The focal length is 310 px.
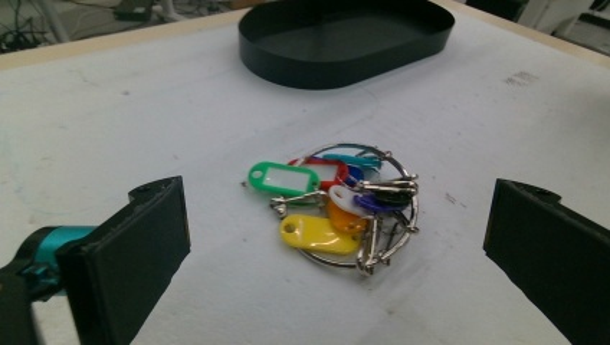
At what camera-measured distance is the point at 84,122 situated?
24.6cm

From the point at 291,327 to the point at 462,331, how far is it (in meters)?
0.088

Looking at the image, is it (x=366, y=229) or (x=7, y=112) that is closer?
(x=366, y=229)

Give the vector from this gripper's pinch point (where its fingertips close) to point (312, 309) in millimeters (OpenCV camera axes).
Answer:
(-6, 64, 48)

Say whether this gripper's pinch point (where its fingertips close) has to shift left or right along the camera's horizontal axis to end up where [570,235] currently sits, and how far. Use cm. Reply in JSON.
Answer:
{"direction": "right", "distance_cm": 4.9}

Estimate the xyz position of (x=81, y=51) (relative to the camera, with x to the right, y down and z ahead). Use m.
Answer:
(-0.256, -0.139, 0.354)

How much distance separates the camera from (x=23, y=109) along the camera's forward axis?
0.251 m

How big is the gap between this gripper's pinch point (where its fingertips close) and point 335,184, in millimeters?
85

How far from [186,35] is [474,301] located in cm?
38.5

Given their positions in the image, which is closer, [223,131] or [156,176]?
[156,176]

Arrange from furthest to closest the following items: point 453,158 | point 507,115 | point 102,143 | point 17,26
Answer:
point 17,26 > point 507,115 > point 453,158 > point 102,143

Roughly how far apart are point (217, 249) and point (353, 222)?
0.080 m

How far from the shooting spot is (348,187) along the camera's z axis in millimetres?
197

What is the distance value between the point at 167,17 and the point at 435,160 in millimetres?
2063

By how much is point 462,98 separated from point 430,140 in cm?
9.1

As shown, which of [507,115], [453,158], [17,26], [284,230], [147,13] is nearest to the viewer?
[284,230]

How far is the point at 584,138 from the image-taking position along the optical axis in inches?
11.42

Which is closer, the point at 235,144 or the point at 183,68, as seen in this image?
the point at 235,144

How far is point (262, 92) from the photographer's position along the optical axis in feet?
0.974

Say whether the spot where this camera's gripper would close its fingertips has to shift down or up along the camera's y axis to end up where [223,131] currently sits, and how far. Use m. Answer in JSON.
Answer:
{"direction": "up", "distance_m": 0.041}

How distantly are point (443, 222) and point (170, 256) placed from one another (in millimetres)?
180

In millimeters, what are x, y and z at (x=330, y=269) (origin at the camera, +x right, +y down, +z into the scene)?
(14, 55, 178)

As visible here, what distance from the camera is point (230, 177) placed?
21.9 cm

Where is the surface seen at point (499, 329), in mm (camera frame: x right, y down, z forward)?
(102, 82, 162)

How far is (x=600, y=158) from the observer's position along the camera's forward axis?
0.887 ft

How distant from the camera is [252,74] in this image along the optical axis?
0.319m

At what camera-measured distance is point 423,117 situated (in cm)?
29.1
